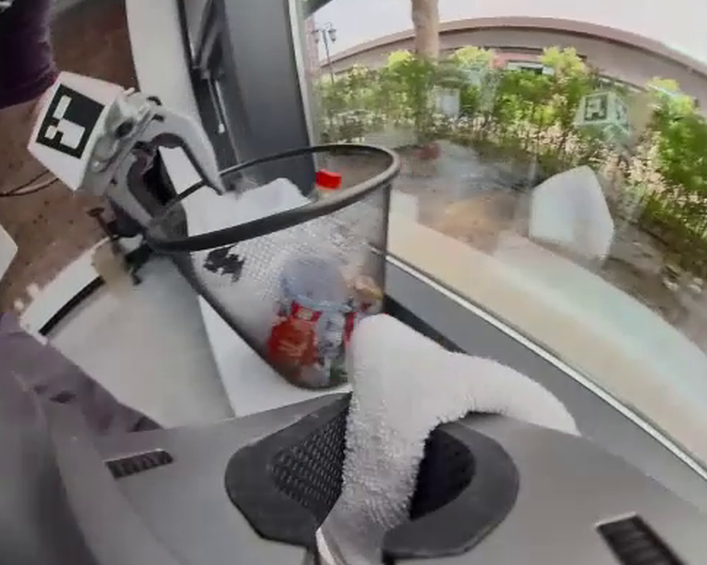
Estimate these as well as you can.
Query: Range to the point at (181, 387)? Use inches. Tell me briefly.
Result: The point at (181, 387) is at a depth of 29.5 inches.
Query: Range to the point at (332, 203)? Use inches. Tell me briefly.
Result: The point at (332, 203) is at a depth of 5.2 inches.
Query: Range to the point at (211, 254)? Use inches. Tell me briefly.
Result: The point at (211, 254) is at a depth of 5.3 inches.
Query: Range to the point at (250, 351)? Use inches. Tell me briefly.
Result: The point at (250, 351) is at a depth of 13.9 inches.
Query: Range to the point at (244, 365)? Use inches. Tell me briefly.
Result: The point at (244, 365) is at a depth of 13.2 inches.
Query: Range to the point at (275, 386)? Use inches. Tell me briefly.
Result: The point at (275, 386) is at a depth of 11.8 inches.
